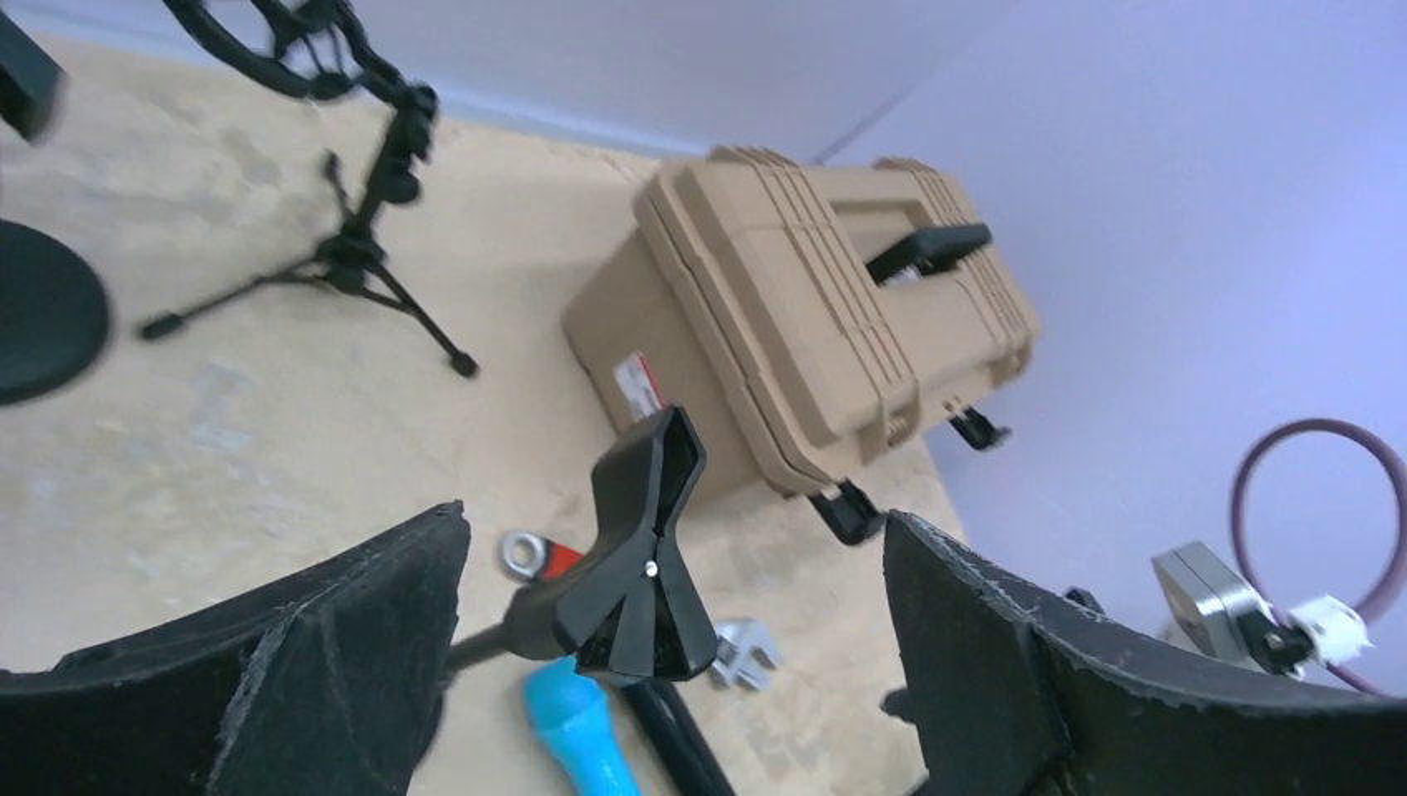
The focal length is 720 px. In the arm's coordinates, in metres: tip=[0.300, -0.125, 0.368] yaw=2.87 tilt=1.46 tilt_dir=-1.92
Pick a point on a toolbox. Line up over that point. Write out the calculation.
Toolbox: at (803, 305)
Going straight down, the gripper lands at: (571, 582)
Error right in the image: about 0.188 m
Error up in the image: about 0.257 m
Image right, in the arm's axes = (cos(yaw), sin(yaw)) = (cos(2.87), sin(2.87)) = (-0.963, 0.268)
Image up, in the arm's axes = (-sin(yaw), cos(yaw)) = (-0.268, -0.963)
Move = error right * image right + error up * image up = 0.188 * (-0.963, 0.268) + 0.257 * (-0.268, -0.963) = (-0.250, -0.197) m
Target = tip + move = (0.300, -0.125) + (-0.250, -0.197) = (0.050, -0.322) m
Length of the move = sqrt((-0.250)^2 + (-0.197)^2) = 0.318 m
Lined up before the move (within 0.02 m)? 0.318 >= 0.02, so no
